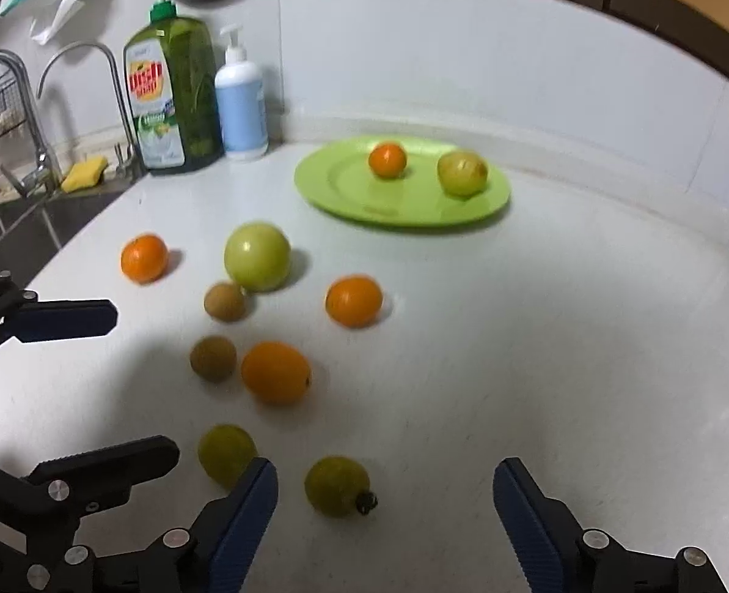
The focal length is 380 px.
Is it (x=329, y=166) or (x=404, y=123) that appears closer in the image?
(x=329, y=166)

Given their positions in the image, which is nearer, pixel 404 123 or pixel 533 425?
pixel 533 425

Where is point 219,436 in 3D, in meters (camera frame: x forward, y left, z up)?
(0.156, 0.068, -0.062)

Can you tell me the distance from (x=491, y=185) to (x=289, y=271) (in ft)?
0.742

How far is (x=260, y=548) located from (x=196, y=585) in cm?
10.1

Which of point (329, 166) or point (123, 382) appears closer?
point (123, 382)

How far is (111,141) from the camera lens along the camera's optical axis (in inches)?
21.72

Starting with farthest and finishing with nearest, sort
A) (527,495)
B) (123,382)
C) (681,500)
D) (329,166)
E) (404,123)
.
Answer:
(404,123)
(329,166)
(123,382)
(681,500)
(527,495)

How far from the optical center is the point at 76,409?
18.9 cm

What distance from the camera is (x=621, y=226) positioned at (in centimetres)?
36.9

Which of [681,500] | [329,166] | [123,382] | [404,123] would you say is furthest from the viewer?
[404,123]

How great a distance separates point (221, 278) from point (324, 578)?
222 millimetres

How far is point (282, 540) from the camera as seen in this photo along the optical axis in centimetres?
14.2

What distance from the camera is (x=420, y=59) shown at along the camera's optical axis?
0.405m

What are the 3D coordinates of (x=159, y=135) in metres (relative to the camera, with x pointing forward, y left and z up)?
(0.405, 0.264, 0.218)

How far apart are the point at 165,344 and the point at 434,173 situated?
32.3 cm

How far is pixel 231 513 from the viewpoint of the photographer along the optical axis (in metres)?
0.079

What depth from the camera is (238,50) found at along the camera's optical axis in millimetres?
369

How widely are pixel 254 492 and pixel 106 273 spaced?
30.6cm

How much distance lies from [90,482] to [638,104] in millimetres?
591

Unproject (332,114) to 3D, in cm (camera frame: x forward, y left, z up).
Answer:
(47.3, 4.5, 25.1)

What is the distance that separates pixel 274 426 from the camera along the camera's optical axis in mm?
187

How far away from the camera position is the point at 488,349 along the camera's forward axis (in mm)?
227
